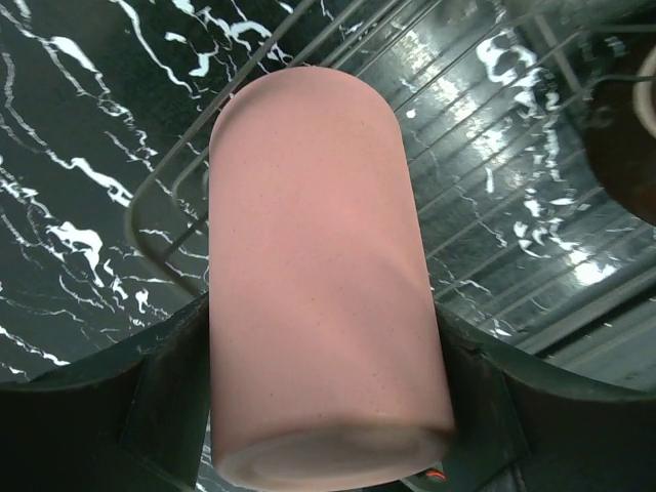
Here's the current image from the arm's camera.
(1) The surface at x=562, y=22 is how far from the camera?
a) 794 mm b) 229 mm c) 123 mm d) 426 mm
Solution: b)
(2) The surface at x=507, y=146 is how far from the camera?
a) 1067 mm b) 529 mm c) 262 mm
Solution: c)
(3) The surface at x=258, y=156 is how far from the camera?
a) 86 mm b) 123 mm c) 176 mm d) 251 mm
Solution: b)
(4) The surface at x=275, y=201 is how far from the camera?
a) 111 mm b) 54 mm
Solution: a)
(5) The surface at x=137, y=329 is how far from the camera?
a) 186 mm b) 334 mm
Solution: b)
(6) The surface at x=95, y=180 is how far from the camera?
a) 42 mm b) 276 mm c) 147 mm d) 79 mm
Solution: b)
